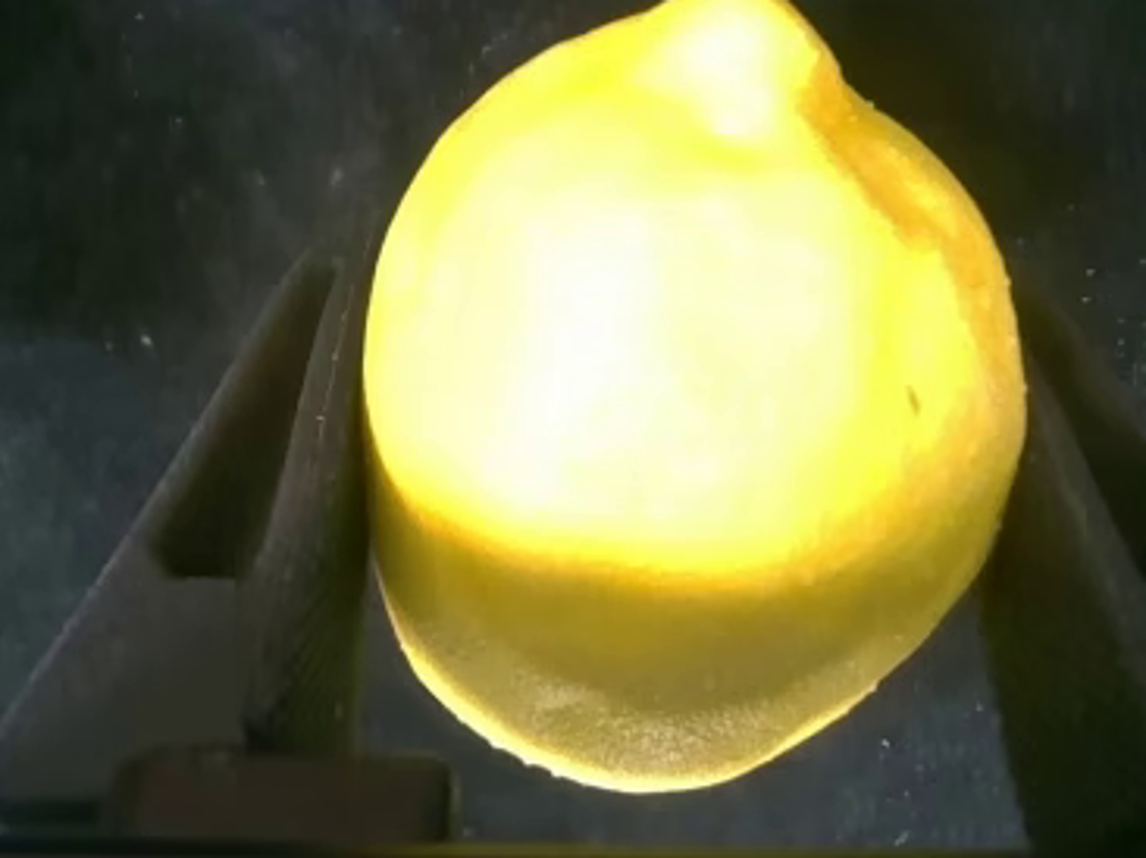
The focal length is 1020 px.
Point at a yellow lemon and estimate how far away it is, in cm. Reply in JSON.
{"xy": [693, 371], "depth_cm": 8.1}
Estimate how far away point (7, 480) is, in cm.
15.8
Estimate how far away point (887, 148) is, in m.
0.10
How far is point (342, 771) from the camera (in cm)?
6.8
